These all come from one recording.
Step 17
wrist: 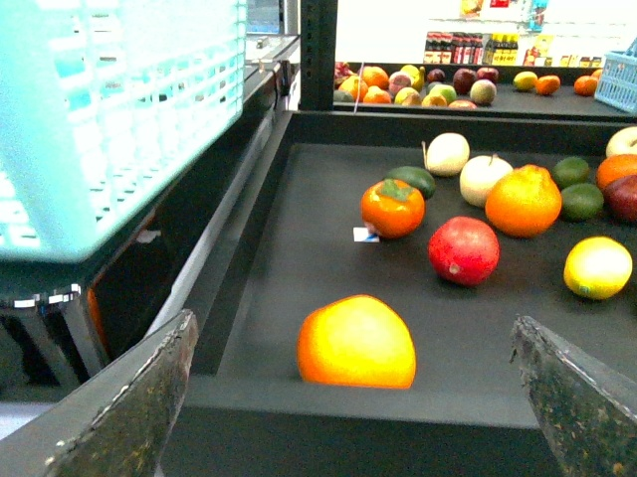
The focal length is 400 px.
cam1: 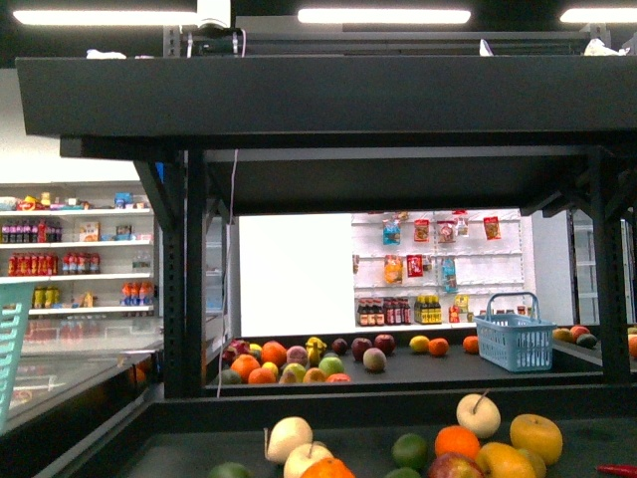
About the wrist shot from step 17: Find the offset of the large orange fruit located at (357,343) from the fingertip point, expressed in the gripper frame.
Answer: right: 0.9 inches; down: 5.9 inches; forward: 5.8 inches
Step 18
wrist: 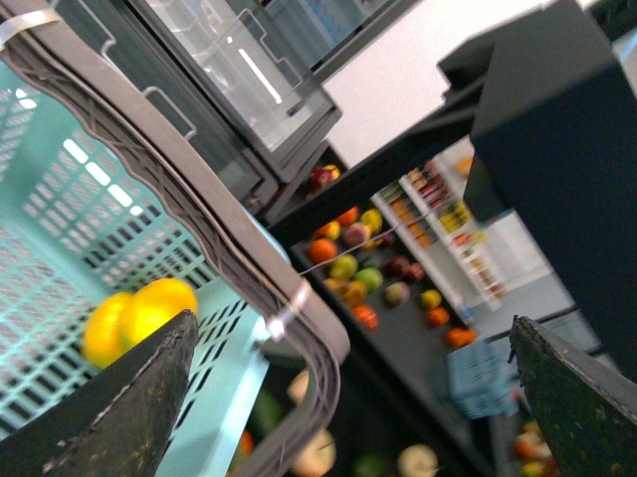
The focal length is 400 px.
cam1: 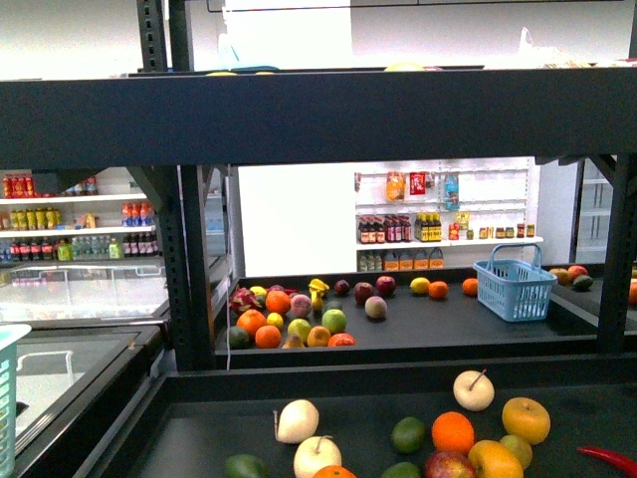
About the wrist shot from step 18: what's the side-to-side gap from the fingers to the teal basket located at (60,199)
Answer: left: 10.3 inches
